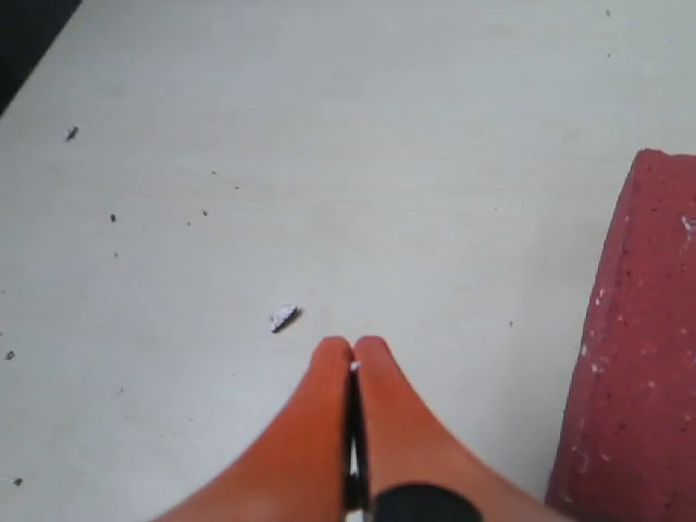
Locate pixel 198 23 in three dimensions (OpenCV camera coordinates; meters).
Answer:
(-0.101, -0.146, 0.369)

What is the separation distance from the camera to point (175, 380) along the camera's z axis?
0.24 meters

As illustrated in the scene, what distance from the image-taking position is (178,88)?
13.29 inches

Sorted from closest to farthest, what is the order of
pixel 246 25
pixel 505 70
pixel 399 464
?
pixel 399 464
pixel 505 70
pixel 246 25

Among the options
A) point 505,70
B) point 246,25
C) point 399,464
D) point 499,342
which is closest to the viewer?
point 399,464

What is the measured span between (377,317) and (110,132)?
0.21m

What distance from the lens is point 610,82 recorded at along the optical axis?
270 millimetres

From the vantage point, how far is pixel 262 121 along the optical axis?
1.009 feet

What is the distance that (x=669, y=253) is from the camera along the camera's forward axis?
161 mm

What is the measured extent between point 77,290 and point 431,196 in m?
0.18

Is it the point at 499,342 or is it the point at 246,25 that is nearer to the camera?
the point at 499,342

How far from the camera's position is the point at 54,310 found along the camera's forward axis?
0.27m

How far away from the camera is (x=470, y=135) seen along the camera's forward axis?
0.27m

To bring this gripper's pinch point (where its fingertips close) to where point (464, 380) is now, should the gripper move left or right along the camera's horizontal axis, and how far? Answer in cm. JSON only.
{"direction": "right", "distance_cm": 4.5}

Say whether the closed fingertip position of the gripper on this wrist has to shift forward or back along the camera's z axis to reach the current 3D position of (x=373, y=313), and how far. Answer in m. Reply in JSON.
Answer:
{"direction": "forward", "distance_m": 0.113}

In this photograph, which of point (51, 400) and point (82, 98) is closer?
point (51, 400)

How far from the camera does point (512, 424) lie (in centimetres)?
19.9

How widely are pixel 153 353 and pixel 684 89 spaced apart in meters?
0.28

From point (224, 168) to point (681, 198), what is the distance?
0.702 ft

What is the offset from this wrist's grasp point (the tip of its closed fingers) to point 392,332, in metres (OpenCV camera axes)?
(0.018, 0.009, 0.107)

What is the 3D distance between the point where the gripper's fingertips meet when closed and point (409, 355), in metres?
0.10

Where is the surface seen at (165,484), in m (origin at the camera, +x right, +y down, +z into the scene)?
(-0.071, 0.098, 0.214)

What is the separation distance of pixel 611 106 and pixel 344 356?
22.3cm

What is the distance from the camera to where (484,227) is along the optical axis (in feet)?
0.80

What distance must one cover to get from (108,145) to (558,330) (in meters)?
0.27

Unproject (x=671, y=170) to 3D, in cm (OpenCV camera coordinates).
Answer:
(10.6, -2.2, 17.7)

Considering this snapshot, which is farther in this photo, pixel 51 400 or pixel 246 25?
pixel 246 25
